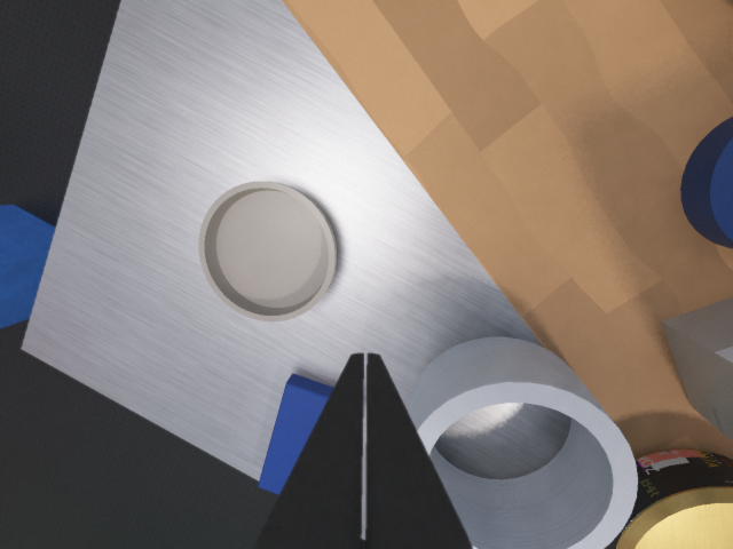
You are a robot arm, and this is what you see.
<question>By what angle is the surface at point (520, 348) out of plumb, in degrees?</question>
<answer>0 deg</answer>
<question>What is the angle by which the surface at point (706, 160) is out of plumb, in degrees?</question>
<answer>0 deg</answer>
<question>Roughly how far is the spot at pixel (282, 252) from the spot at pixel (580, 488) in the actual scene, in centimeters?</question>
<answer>18.4 centimetres</answer>
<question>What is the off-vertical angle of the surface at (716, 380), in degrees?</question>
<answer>0 deg</answer>
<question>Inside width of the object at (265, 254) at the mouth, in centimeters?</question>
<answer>6.5 centimetres</answer>
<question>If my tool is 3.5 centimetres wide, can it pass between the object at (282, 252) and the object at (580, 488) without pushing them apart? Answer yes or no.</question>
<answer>Yes</answer>
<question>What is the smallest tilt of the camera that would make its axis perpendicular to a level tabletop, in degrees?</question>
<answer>15 deg</answer>
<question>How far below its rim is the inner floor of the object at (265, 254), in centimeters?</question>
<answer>0.9 centimetres</answer>
